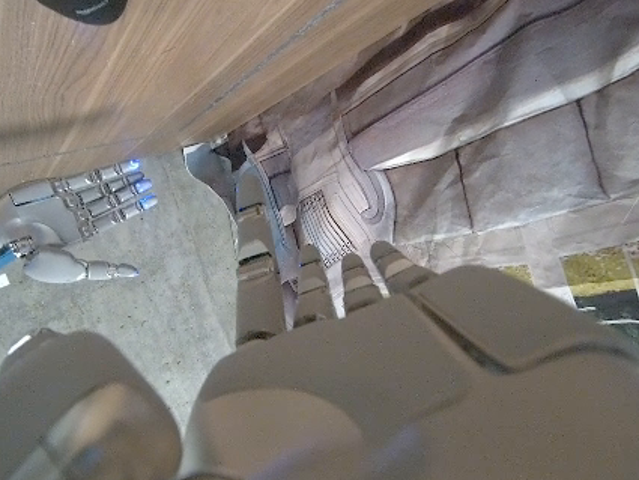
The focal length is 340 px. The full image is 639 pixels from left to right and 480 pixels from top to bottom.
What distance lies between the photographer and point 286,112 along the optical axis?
0.865 metres

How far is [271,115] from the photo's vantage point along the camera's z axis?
2.991ft

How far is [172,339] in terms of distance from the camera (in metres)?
0.952

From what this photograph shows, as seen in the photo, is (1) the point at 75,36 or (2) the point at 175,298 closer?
(1) the point at 75,36

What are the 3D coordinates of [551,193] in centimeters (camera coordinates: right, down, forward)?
(35.7, -6.7, 57.8)

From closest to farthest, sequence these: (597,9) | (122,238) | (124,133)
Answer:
(597,9)
(124,133)
(122,238)

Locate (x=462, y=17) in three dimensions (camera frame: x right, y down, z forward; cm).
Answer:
(23.0, -33.7, 59.4)

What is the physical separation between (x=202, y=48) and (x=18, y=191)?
280mm

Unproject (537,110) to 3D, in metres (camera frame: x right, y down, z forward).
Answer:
(0.328, -0.182, 0.564)

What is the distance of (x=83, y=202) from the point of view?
428 millimetres

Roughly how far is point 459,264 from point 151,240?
2.641 feet

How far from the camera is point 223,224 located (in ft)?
3.656

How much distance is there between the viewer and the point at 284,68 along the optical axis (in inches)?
24.58

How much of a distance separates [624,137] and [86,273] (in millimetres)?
763

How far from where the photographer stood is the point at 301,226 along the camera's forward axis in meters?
0.906

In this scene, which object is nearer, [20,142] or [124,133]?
[20,142]

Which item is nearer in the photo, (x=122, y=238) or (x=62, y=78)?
(x=62, y=78)

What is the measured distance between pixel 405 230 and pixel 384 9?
1.300ft

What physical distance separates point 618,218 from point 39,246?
79.4 centimetres

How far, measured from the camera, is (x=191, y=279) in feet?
3.341

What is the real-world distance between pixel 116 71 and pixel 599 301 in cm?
74.2

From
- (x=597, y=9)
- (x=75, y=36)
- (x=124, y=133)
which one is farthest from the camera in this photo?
(x=124, y=133)

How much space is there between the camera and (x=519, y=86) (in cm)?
56.4
